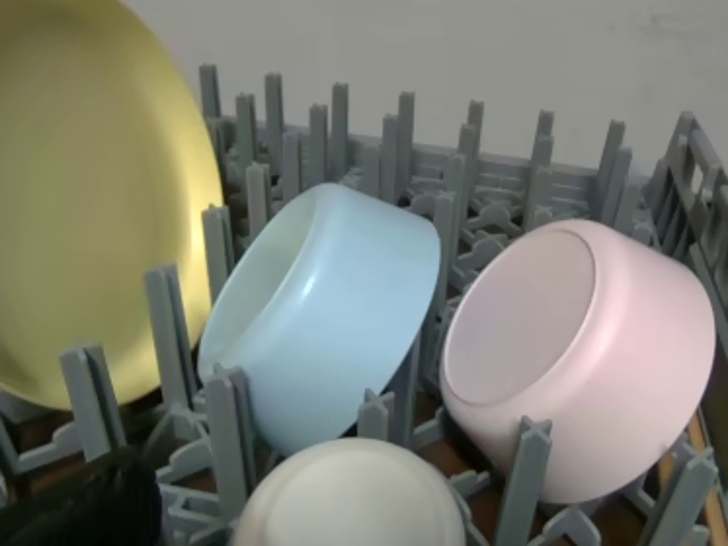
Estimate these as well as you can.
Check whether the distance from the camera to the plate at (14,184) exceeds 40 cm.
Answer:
nope
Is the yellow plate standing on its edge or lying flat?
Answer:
The yellow plate is standing on its edge.
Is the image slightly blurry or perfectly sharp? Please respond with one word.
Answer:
Blurry
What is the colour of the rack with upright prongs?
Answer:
Grey
